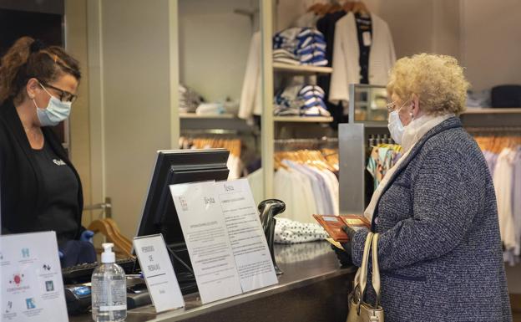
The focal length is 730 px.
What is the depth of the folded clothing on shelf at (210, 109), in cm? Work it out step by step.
Edges: (195, 110), (225, 110)
Physical size ≈ 20.4 cm
Size in pixels = 225 - 195 = 30 px
Distance = focal length * physical size / size in pixels = 730 * 20.4 / 30 = 496.4 cm
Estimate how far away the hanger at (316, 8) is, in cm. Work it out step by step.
Edges: (308, 8), (324, 8)
Physical size ≈ 14.6 cm
Size in pixels = 324 - 308 = 16 px
Distance = focal length * physical size / size in pixels = 730 * 14.6 / 16 = 666.1 cm
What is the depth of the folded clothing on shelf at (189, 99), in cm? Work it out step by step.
Edges: (181, 83), (181, 112)
Physical size ≈ 19.2 cm
Size in pixels = 112 - 83 = 29 px
Distance = focal length * physical size / size in pixels = 730 * 19.2 / 29 = 483.3 cm
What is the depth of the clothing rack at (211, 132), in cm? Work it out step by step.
Edges: (180, 133), (242, 132)
Physical size ≈ 42.1 cm
Size in pixels = sqrt((242 - 180)^2 + (133 - 132)^2) = 62 px
Distance = focal length * physical size / size in pixels = 730 * 42.1 / 62 = 495.7 cm
